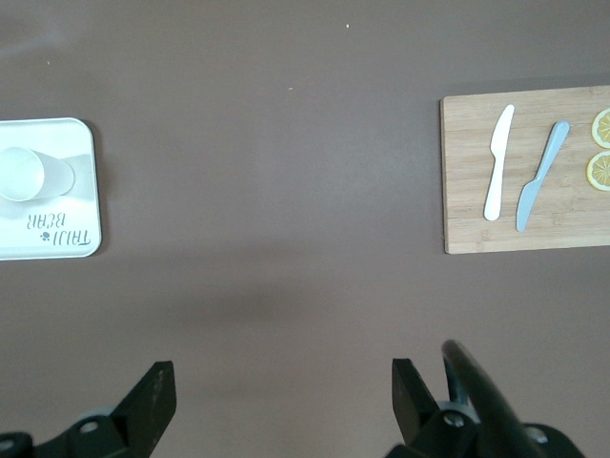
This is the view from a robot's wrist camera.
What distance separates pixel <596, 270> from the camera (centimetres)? approximately 57.4cm
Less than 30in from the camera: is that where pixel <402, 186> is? yes
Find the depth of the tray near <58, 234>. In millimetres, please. approximately 595mm
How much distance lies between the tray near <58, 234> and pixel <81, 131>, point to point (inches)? approximately 6.7in
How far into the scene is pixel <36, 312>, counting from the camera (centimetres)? approximately 61.0cm
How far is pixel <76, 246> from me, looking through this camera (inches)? approximately 23.4in
